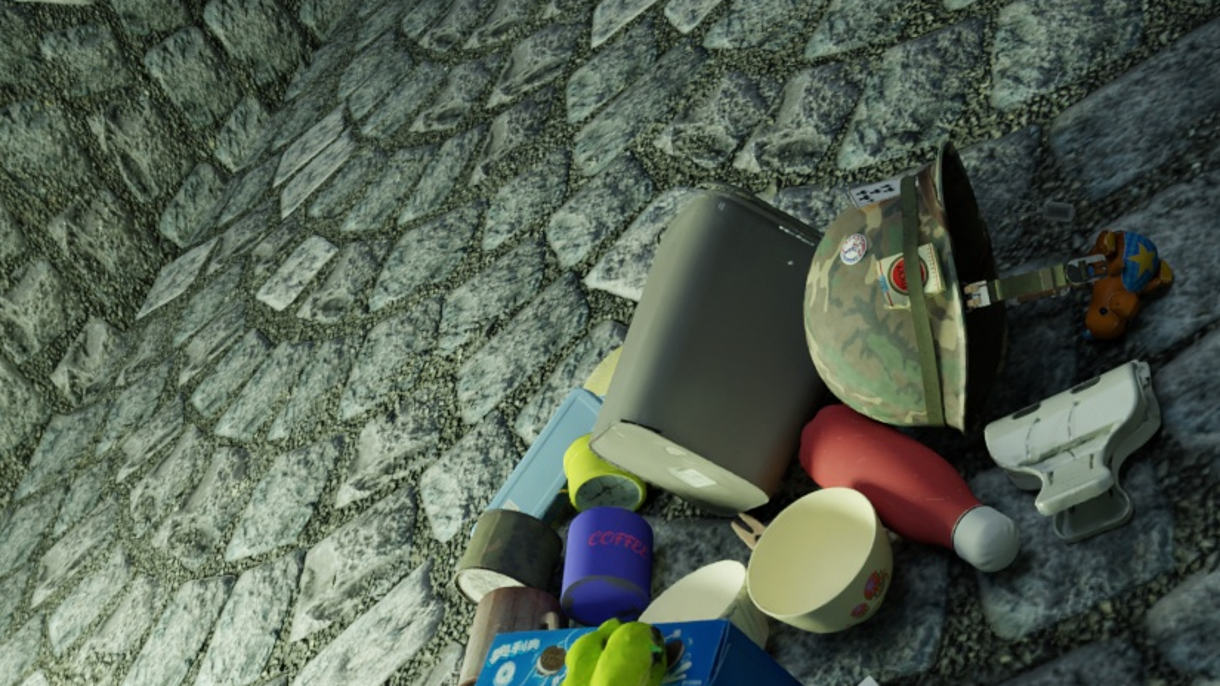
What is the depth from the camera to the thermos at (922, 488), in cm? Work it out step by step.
Opposite edges: (806, 424), (1018, 554)
Physical size across the line of sight ≈ 19.6 cm
Size in the image = √((1018 - 806)² + (554 - 424)²) = 249 px
Focal length ≈ 1360 px
Depth = focal length × physical size / size in the image = 1360 × 19.6 / 249 = 107.1 cm
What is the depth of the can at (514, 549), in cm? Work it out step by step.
Opposite edges: (459, 561), (561, 560)
Physical size across the line of sight ≈ 10.1 cm
Size in the image = √((561 - 459)² + (561 - 560)²) = 102 px
Depth = focal length × physical size / size in the image = 1360 × 10.1 / 102 = 134.7 cm
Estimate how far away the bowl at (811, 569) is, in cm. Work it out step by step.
Opposite edges: (747, 565), (893, 565)
Physical size across the line of sight ≈ 11.4 cm
Size in the image = 893 - 747 = 146 px
Depth = focal length × physical size / size in the image = 1360 × 11.4 / 146 = 106.2 cm
